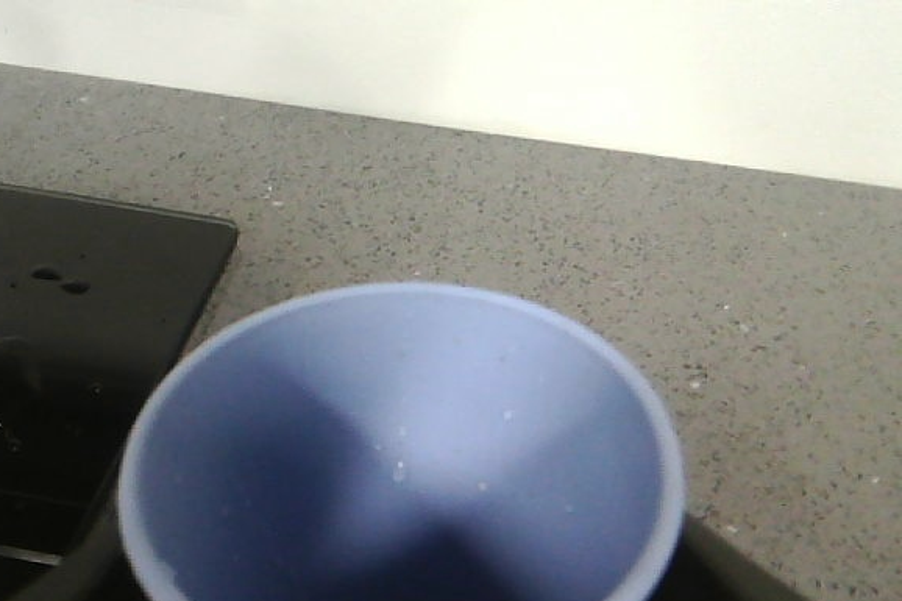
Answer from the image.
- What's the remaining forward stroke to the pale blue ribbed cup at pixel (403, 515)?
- Around 1.2 in to go.
